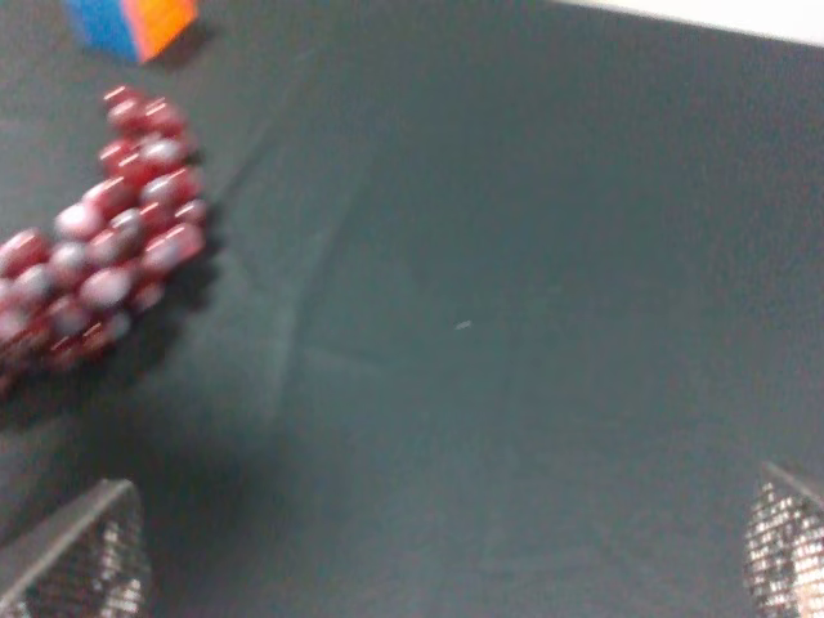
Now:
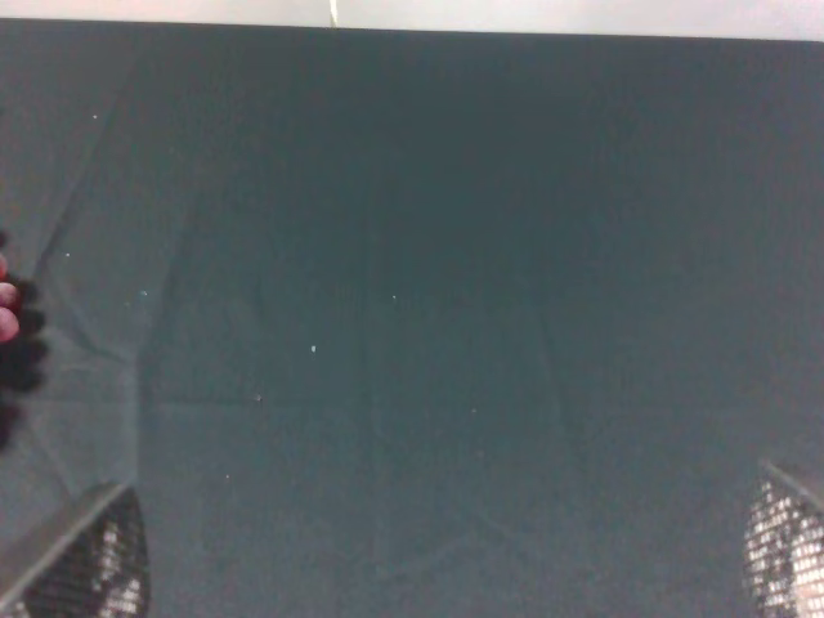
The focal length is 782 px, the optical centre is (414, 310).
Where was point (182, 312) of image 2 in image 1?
[346, 264]
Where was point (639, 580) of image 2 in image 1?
out of view
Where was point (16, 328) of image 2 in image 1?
[199, 247]
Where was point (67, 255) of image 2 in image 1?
[253, 188]
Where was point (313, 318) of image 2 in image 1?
[470, 296]
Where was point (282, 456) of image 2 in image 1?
[415, 426]
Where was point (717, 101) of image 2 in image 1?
out of view
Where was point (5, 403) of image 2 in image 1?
[174, 320]
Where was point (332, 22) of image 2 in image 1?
out of view
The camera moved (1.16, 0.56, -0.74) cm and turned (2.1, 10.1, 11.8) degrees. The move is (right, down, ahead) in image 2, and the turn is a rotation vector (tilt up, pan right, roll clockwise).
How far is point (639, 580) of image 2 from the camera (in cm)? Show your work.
Same point in image 1: out of view, so can't triangulate
Estimated depth ~ 36.7 cm
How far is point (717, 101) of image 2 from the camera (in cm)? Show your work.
Same point in image 1: out of view, so can't triangulate
Estimated depth ~ 60.7 cm
